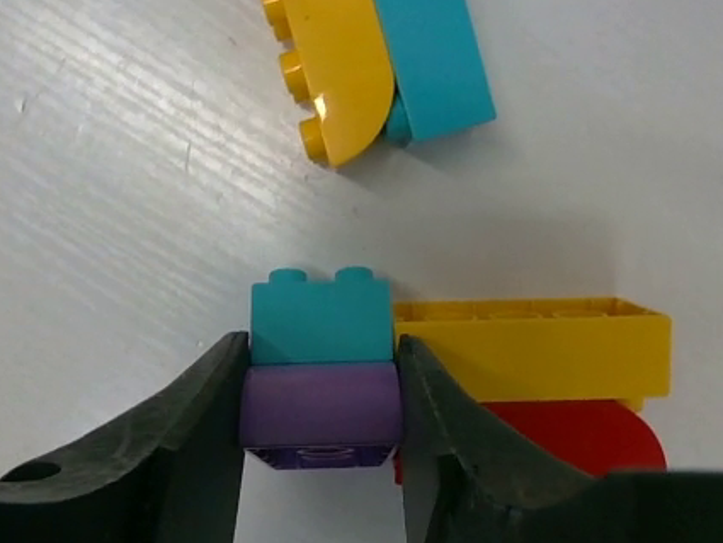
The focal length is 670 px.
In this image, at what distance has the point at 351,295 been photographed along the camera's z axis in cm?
14.6

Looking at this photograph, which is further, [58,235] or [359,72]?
[58,235]

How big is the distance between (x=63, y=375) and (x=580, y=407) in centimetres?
13.4

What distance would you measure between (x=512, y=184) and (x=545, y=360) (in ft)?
0.17

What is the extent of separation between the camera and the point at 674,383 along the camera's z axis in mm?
186

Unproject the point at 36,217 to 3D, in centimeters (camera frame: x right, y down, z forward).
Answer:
(-8.7, -1.5, 17.6)

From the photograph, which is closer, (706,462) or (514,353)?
(514,353)

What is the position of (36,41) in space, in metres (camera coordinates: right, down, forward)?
(-0.085, -0.060, 0.172)

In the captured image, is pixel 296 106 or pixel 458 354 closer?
pixel 458 354

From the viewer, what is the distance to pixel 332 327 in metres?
0.14

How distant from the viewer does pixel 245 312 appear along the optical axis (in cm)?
18.1

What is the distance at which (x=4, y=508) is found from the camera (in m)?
0.03

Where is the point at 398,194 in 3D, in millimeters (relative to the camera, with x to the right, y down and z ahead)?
(10, -20, 179)

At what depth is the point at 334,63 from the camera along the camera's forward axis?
5.71 inches

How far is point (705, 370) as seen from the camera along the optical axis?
18.6cm

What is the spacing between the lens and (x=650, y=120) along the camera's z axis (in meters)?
0.18

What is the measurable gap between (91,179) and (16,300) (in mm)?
39

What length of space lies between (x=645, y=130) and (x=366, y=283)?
3.57 inches

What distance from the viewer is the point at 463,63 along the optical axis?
145 millimetres

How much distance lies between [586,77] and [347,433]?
0.11m

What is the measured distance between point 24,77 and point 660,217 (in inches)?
6.84
